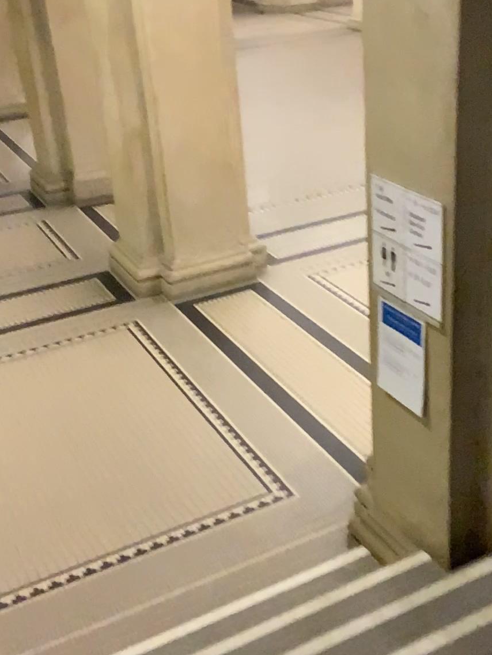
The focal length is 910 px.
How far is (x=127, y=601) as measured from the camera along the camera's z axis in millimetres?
4060

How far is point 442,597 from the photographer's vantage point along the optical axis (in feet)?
10.7

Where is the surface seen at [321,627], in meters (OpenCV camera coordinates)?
(0.27, 1.07, 3.29)

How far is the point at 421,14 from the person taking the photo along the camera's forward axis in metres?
2.77

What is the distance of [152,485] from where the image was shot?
15.7ft

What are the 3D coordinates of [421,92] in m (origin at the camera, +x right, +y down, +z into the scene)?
(0.56, -0.76, 2.88)

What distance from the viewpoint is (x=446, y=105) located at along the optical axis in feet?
9.10

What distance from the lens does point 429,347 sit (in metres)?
3.20

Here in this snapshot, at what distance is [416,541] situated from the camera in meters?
3.69

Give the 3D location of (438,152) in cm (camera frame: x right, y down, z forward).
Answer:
(62, -56, 288)

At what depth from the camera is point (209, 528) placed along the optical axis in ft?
14.6

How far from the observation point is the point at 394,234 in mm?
3207
